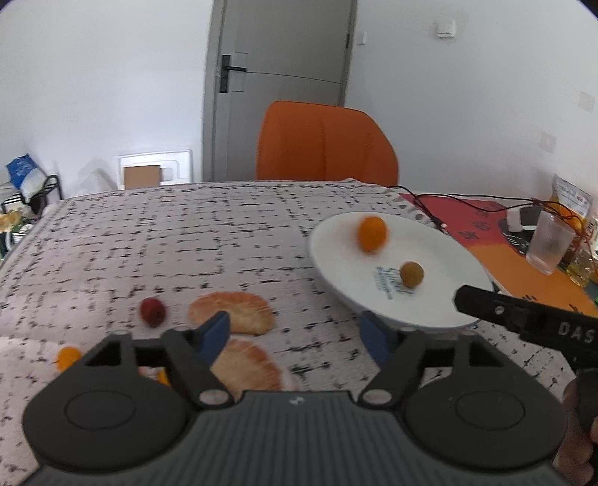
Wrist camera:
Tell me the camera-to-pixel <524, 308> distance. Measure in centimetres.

approximately 10.9 cm

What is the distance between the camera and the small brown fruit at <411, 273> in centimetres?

approximately 27.3 cm

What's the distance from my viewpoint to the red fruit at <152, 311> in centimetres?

approximately 20.1 cm

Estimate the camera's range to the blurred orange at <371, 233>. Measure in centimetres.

approximately 31.7 cm

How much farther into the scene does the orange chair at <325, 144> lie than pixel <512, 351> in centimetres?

approximately 61.0 cm

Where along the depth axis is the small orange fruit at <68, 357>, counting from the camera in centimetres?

approximately 13.9 cm

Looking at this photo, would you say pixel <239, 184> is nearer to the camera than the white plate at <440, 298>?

no

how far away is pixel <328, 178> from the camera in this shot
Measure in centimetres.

approximately 84.8 cm

